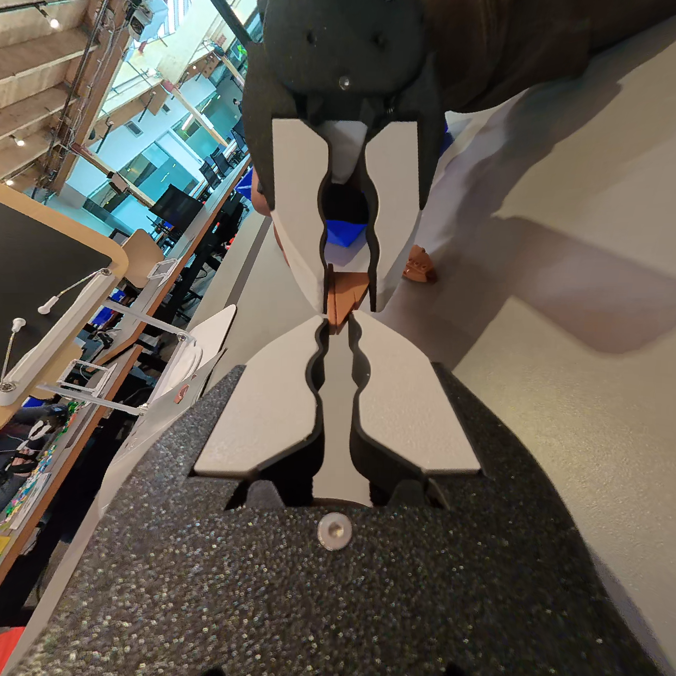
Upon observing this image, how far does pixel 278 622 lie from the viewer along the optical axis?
4.0 cm

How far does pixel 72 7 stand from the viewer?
395.4 centimetres

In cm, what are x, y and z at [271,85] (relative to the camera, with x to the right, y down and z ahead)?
(-3.0, -11.5, 12.9)

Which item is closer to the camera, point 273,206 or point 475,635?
point 475,635

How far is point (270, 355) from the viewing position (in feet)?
0.324

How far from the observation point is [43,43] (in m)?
3.978

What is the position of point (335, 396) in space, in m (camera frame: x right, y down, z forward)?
(-0.002, 0.046, 0.223)

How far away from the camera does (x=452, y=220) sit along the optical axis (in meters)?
0.248

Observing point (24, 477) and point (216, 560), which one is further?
point (24, 477)

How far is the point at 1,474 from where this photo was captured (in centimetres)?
139.3

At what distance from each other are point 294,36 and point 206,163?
6082 mm

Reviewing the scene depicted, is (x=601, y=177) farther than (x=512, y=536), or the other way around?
(x=601, y=177)

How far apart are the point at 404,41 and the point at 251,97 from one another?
73mm

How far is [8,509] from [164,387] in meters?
1.654

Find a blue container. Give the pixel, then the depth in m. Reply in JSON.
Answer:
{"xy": [344, 230], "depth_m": 0.322}

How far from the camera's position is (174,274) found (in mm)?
1742

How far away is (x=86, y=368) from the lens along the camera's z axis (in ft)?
6.084

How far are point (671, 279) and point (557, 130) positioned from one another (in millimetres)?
171

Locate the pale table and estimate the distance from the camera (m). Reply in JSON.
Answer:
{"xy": [548, 420], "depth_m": 0.131}
